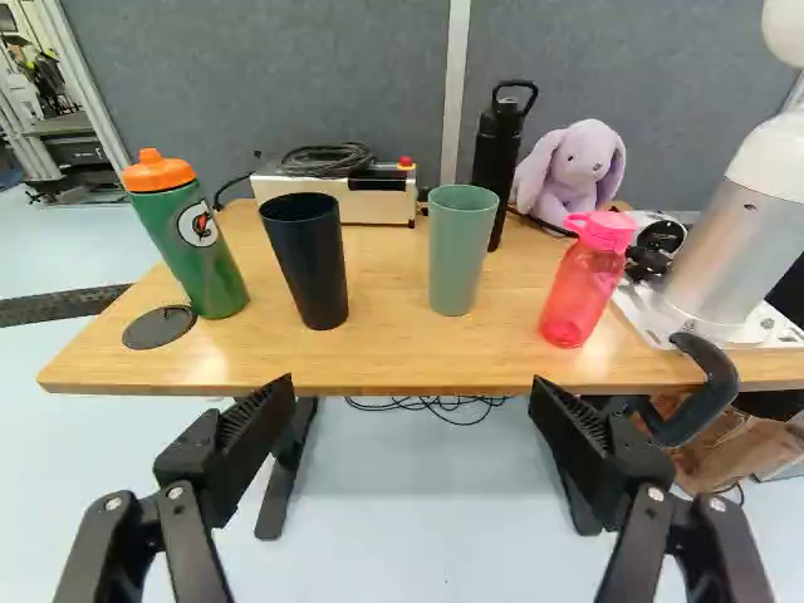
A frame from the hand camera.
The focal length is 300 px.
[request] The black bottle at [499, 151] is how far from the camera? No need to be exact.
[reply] The black bottle at [499, 151] sits about 48 centimetres away.
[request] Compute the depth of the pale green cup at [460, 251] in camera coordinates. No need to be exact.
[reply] Approximately 38 centimetres.
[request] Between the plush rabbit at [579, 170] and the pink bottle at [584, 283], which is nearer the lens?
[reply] It's the pink bottle.
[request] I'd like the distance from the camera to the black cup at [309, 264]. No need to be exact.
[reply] Its depth is about 36 centimetres.
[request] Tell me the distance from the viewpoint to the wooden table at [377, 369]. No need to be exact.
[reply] Maybe 38 centimetres.
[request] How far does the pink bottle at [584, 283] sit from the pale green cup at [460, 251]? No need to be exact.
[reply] ~15 centimetres
